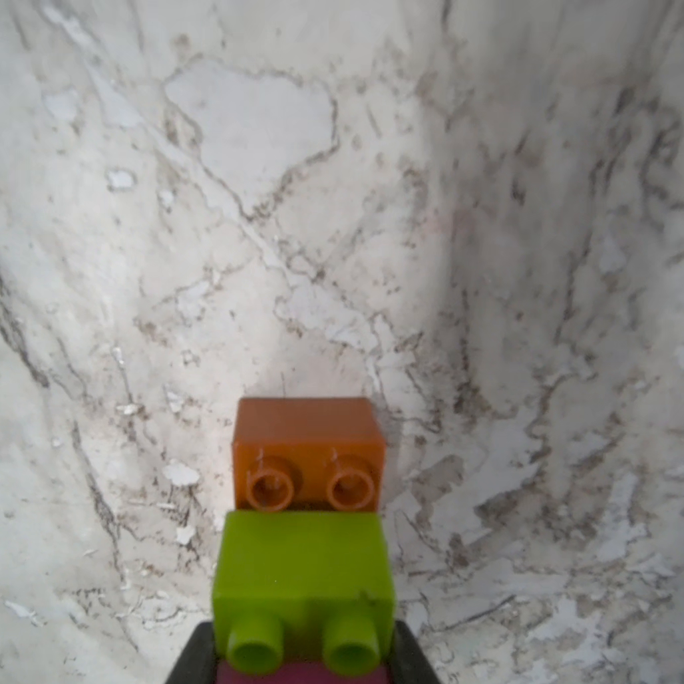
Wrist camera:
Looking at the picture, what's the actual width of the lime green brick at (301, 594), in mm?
approximately 29 mm
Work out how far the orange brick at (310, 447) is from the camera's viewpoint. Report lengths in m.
approximately 0.085 m
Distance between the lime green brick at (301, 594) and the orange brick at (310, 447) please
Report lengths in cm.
approximately 2.5 cm
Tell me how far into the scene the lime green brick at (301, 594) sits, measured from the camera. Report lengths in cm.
approximately 7.2 cm
